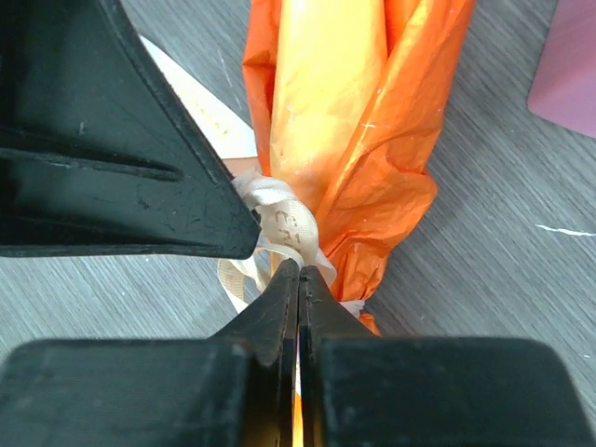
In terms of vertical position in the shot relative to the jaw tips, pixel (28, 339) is further down.
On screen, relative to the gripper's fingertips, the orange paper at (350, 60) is higher.
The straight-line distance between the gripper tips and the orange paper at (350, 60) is 3.0 in.
